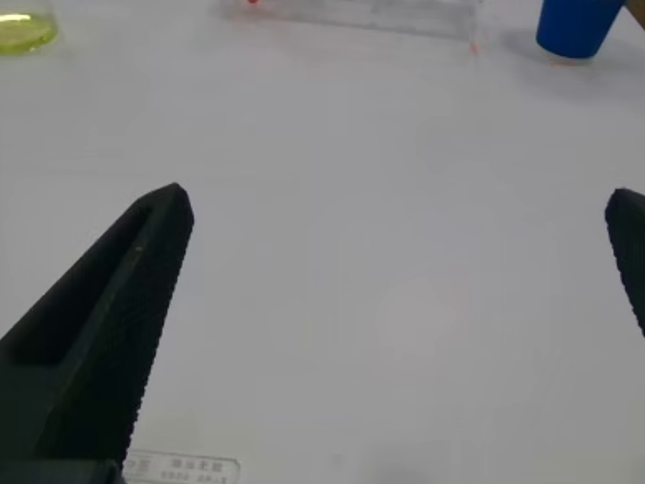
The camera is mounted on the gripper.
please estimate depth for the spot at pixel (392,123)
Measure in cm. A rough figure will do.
40 centimetres
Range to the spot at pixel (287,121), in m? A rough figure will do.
0.39 metres
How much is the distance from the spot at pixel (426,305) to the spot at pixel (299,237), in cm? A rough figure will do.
8 centimetres
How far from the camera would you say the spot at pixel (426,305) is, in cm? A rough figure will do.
28 centimetres
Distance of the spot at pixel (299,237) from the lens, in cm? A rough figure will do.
31 centimetres
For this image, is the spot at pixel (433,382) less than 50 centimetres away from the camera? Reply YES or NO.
YES
